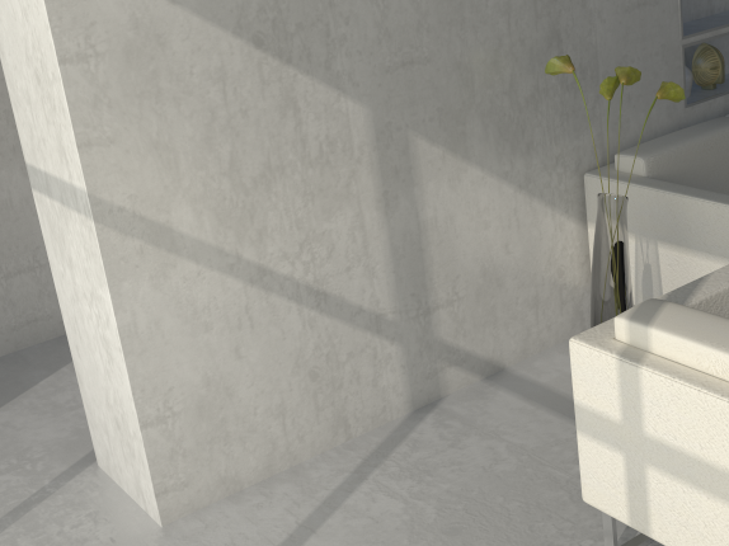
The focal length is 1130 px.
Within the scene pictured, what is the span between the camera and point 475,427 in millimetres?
3469

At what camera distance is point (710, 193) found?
339cm

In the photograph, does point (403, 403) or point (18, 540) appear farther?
point (403, 403)

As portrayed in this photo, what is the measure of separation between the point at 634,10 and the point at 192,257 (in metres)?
1.77

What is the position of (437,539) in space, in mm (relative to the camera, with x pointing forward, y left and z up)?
(2954, -191, -689)

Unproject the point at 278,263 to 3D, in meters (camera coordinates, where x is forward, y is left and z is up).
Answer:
(3.22, 0.24, 0.03)

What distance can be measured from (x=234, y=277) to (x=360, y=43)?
0.75 metres

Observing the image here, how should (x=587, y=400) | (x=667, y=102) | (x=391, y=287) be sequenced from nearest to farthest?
(x=587, y=400) → (x=391, y=287) → (x=667, y=102)

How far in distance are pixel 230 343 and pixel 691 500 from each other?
1.37 m

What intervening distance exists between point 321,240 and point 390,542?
2.88 feet

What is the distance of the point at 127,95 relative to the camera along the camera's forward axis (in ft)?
9.40

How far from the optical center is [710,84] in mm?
4204

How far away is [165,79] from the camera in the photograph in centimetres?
291

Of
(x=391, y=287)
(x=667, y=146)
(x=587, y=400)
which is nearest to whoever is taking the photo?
(x=587, y=400)

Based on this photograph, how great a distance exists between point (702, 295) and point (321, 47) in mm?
1245

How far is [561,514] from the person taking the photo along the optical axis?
297cm

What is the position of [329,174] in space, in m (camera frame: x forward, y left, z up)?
(3.25, 0.10, 0.28)

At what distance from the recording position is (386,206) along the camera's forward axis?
3386 mm

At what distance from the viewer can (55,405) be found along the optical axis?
4.05 m

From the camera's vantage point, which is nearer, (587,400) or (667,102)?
(587,400)

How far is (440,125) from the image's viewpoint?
11.2 feet

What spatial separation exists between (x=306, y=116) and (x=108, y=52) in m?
0.60

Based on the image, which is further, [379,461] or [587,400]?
[379,461]
